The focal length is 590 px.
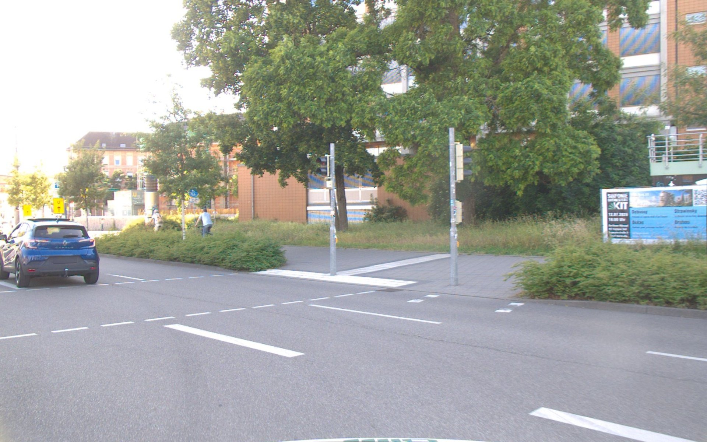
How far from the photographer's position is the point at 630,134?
2734 cm

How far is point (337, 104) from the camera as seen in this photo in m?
22.2

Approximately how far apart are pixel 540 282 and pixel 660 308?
2.22 meters

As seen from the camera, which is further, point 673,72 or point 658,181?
point 658,181

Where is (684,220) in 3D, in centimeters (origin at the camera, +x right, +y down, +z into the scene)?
(1000, 10, 1827)

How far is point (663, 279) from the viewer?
10254 mm

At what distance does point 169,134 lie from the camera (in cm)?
2157

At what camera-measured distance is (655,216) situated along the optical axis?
743 inches

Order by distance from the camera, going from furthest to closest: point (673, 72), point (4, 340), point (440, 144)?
point (440, 144) > point (673, 72) > point (4, 340)

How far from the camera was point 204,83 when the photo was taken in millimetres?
27872

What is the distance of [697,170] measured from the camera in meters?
19.0

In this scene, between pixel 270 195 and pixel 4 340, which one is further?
pixel 270 195

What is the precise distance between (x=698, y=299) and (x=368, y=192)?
31316mm

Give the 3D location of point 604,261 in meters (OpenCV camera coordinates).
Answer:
(4.48, 0.77, 10.85)

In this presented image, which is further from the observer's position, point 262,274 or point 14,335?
point 262,274

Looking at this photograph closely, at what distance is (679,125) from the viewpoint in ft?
32.7

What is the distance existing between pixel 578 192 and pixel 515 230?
27.0ft

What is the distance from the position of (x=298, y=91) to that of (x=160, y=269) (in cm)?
772

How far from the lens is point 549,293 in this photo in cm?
1155

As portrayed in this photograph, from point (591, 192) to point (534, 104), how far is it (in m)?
7.35

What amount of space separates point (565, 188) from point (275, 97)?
1400 cm

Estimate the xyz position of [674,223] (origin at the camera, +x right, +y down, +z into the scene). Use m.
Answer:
(9.81, 0.16, 18.51)

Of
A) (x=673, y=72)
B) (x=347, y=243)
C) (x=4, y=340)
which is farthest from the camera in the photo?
(x=347, y=243)
